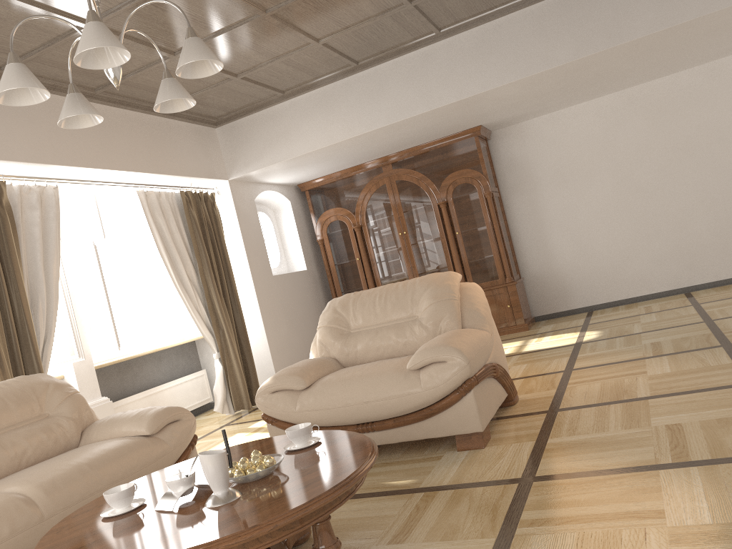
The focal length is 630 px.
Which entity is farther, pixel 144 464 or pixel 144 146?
pixel 144 146

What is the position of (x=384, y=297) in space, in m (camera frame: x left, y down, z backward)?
(-0.12, 0.15, -4.02)

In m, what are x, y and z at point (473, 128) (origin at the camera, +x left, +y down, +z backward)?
(-1.18, -1.60, -6.94)

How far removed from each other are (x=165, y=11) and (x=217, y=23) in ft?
1.38

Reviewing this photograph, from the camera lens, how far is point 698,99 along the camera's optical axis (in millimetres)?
6639

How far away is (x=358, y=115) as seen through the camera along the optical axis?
5.96m

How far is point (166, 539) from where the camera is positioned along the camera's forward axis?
69.5 inches

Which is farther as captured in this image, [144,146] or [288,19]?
[144,146]

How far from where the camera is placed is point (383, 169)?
743 cm

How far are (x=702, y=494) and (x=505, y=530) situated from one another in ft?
2.17

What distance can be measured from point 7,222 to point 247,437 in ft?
7.44

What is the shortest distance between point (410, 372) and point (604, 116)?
4934 mm

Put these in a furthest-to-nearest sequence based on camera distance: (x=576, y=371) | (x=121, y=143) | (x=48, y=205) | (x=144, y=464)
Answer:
1. (x=121, y=143)
2. (x=48, y=205)
3. (x=576, y=371)
4. (x=144, y=464)

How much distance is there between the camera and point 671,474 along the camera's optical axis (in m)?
2.33

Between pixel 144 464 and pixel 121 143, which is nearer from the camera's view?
pixel 144 464

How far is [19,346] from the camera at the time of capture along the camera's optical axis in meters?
4.16

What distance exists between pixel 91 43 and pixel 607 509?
7.30 ft

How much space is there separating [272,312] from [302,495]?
498cm

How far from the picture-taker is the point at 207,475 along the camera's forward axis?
1.98 metres

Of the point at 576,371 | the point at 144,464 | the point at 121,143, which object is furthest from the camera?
the point at 121,143

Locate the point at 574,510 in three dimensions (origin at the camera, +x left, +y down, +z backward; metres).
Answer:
(-0.73, 0.83, -2.22)

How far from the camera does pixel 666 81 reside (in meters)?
6.73

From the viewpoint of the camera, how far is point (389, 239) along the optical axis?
7.48 meters
